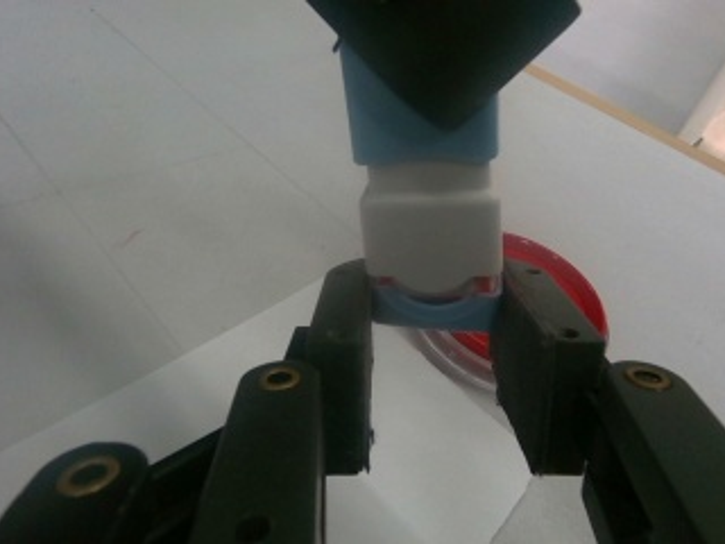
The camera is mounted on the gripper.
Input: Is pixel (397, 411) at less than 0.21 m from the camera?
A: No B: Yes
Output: B
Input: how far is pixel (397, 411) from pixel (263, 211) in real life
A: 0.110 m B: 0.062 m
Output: A
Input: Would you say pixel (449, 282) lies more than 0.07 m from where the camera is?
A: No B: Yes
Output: B
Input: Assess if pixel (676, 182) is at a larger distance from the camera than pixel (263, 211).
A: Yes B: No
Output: A
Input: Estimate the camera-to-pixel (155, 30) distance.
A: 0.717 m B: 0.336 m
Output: B
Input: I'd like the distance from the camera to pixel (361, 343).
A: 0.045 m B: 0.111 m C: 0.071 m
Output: C
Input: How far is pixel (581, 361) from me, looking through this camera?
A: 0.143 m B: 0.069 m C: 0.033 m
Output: B
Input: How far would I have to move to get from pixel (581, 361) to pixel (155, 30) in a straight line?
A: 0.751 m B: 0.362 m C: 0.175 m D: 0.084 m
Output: B
